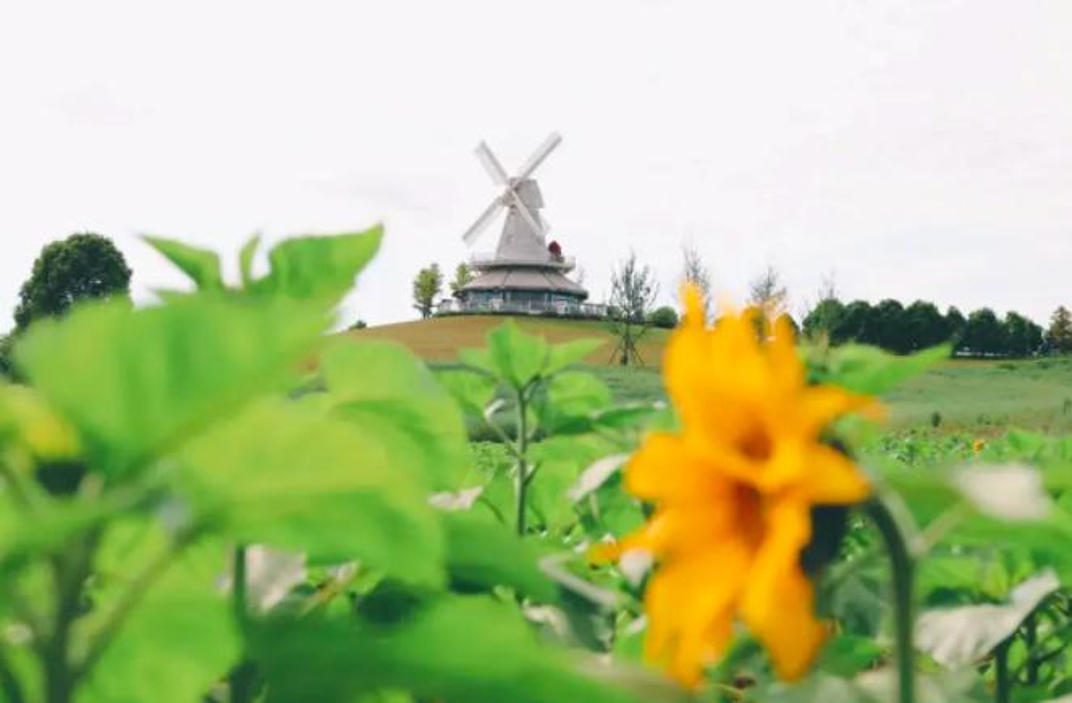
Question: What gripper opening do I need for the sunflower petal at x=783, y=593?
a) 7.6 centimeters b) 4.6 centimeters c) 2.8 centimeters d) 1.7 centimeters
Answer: c) 2.8 centimeters

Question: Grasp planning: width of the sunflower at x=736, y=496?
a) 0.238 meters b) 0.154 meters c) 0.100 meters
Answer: c) 0.100 meters

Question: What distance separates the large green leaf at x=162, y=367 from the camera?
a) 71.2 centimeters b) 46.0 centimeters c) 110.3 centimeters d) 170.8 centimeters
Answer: a) 71.2 centimeters

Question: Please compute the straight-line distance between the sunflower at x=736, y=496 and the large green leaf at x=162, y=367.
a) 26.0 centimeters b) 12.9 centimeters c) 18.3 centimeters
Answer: a) 26.0 centimeters

